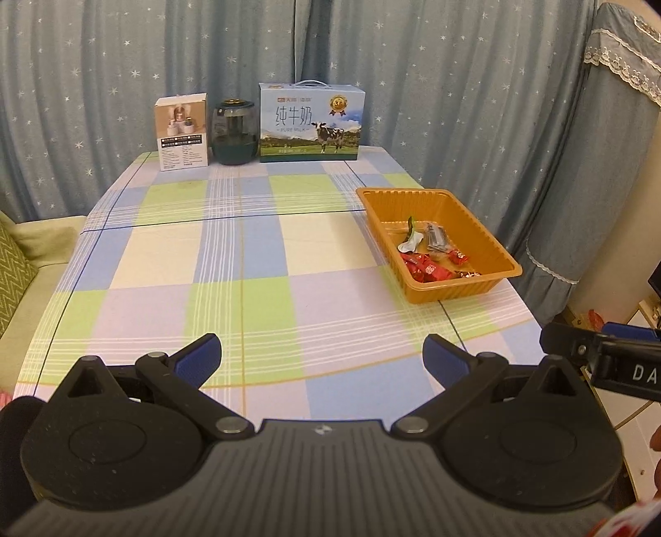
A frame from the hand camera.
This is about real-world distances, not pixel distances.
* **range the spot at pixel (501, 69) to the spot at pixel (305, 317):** 48.6 in
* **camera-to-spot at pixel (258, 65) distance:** 29.8 in
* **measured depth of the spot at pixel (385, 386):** 13.5 in
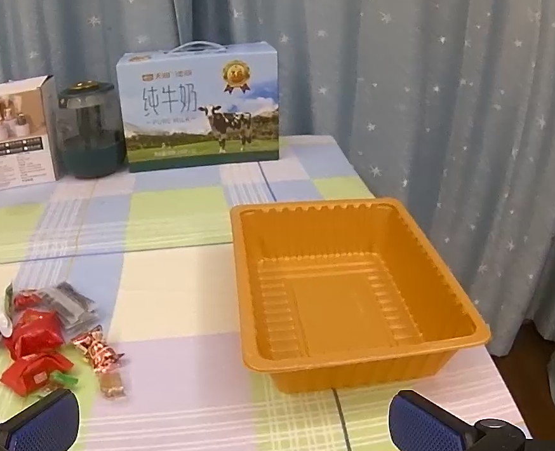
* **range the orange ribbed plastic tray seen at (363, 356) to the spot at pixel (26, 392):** 12.2 in
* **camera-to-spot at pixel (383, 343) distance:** 18.5 in
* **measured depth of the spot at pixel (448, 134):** 47.4 in
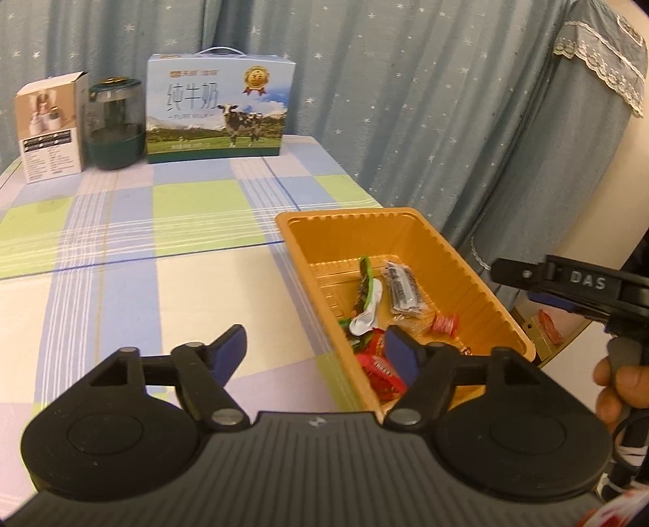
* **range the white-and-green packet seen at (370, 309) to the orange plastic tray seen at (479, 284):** 5.5 in
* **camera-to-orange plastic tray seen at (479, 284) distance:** 13.0 in
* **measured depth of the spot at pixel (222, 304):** 12.5 in
